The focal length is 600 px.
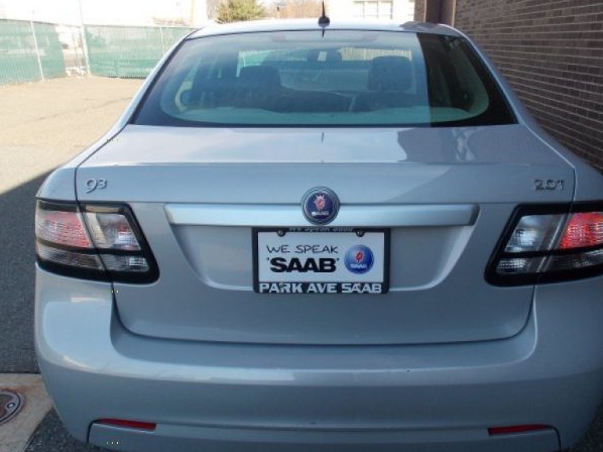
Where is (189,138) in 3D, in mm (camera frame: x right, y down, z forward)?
(-365, -283, 1968)

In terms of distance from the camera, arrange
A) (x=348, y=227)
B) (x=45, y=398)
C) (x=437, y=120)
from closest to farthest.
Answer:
(x=348, y=227), (x=437, y=120), (x=45, y=398)

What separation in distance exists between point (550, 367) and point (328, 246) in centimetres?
70

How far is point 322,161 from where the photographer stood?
5.43 feet

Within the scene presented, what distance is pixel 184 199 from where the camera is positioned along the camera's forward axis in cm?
161

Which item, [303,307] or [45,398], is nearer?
[303,307]

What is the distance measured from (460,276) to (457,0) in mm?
11129

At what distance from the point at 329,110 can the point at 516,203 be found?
0.84m

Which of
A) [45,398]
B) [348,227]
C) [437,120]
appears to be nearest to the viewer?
[348,227]

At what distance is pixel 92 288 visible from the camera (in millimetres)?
1722

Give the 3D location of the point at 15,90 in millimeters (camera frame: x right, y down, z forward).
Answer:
(-8222, -3896, 17523)

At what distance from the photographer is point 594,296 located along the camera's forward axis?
5.66 feet

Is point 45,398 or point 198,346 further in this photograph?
point 45,398

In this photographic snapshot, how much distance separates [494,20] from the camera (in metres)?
8.66

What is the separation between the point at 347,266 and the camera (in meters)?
1.61

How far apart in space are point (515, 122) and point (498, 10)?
7.13 meters

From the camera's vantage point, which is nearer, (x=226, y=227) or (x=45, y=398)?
(x=226, y=227)

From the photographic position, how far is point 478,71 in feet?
8.34

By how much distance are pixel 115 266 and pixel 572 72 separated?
537 cm

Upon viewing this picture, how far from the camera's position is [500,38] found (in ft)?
27.3

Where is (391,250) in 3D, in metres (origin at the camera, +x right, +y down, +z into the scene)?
(0.24, 0.07, 1.61)

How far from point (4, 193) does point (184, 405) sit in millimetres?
5447

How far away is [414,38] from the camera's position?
109 inches
